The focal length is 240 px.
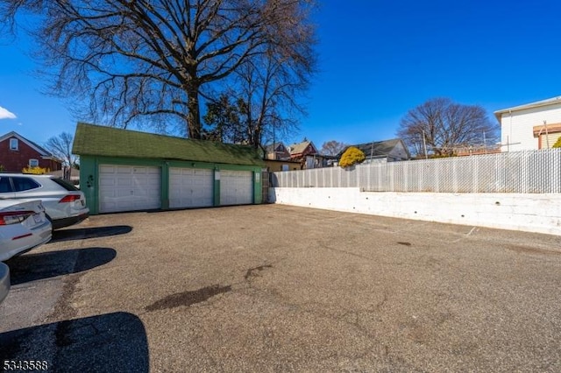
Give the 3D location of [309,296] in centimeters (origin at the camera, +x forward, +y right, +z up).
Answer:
(303, 37, -139)

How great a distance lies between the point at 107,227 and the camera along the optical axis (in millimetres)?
7695

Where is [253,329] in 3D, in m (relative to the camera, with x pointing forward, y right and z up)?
(2.34, -0.26, -1.40)

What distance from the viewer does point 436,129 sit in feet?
109

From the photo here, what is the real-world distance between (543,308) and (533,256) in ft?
9.76

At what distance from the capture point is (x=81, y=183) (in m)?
10.4

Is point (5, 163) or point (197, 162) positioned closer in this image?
point (197, 162)

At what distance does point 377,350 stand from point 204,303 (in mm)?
1914

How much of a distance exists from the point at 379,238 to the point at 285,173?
10.9m

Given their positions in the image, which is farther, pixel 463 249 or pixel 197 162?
pixel 197 162

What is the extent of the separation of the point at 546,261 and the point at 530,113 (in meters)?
14.2

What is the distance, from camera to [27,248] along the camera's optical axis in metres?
3.72

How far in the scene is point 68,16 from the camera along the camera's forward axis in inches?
474

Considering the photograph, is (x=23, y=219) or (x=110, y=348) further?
(x=23, y=219)

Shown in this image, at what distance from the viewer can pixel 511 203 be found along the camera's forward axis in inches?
290

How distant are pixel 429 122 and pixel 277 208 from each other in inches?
1213

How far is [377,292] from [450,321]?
842mm

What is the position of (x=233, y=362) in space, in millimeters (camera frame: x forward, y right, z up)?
(1902, -372, -1395)

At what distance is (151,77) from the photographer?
15742 millimetres

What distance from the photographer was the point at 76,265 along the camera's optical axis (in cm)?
419

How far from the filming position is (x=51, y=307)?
109 inches

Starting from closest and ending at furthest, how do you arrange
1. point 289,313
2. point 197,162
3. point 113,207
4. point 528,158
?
point 289,313 → point 528,158 → point 113,207 → point 197,162

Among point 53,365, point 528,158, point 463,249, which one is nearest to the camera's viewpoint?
point 53,365
